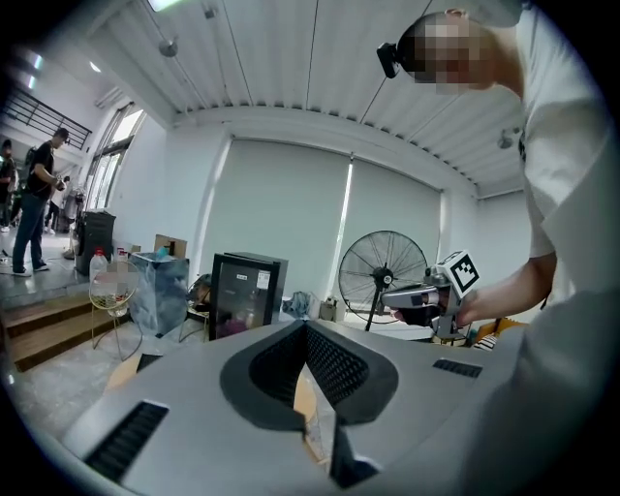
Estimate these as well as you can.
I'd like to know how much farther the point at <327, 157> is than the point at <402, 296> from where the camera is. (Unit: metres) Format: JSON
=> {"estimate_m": 1.60}
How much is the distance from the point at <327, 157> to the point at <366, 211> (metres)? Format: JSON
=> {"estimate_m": 0.93}
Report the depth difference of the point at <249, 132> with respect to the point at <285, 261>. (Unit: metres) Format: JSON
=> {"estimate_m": 0.54}
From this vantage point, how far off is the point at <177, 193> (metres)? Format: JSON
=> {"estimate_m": 1.48}
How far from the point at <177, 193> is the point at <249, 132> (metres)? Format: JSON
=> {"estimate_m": 1.29}
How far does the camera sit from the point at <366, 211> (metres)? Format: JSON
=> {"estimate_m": 1.89}
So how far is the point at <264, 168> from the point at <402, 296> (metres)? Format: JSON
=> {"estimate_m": 2.06}
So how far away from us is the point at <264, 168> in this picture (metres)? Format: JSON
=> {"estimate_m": 1.77}
